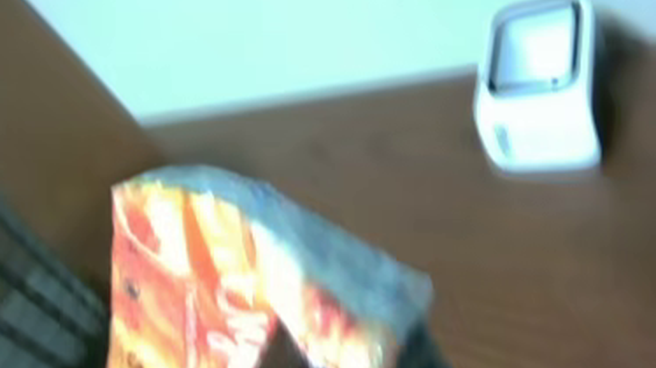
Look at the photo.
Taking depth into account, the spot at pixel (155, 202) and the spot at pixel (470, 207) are 38.4 cm apart.
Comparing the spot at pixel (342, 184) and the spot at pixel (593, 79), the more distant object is the spot at pixel (342, 184).
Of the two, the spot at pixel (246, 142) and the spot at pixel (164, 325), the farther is the spot at pixel (246, 142).
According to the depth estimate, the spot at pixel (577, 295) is 36.5 cm from the camera.
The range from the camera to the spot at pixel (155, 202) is 11.2 cm.
